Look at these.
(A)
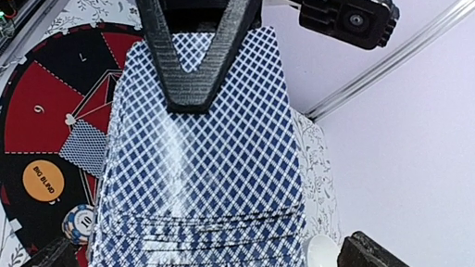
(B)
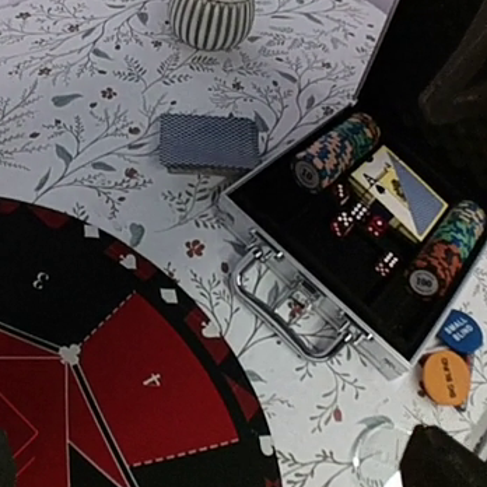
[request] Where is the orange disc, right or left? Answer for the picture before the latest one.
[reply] left
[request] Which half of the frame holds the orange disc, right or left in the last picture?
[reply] right
